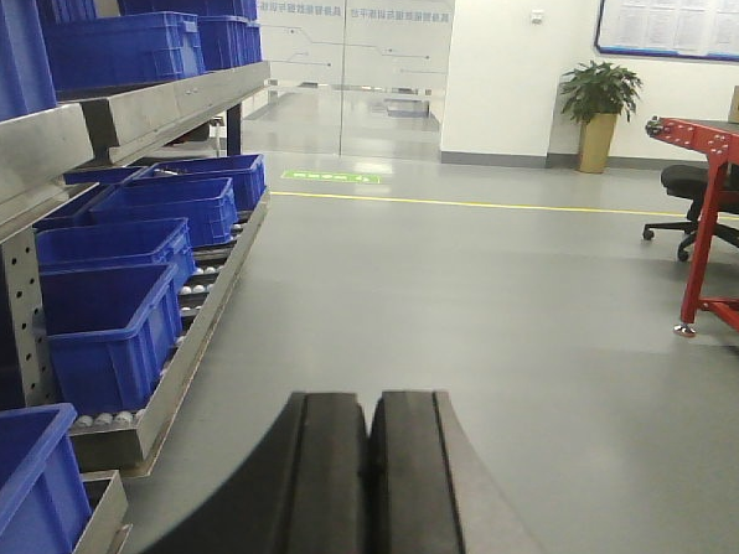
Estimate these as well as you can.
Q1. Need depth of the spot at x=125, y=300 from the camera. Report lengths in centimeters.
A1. roughly 133.7 centimeters

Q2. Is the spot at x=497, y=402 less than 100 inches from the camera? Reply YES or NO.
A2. YES

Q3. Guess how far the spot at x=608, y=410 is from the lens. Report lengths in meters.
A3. roughly 1.880 meters

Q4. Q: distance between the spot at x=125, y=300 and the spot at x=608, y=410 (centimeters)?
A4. roughly 142.0 centimeters

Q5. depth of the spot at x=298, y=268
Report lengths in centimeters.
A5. roughly 281.4 centimeters

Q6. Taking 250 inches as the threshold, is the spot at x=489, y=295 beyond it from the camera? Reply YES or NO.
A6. NO

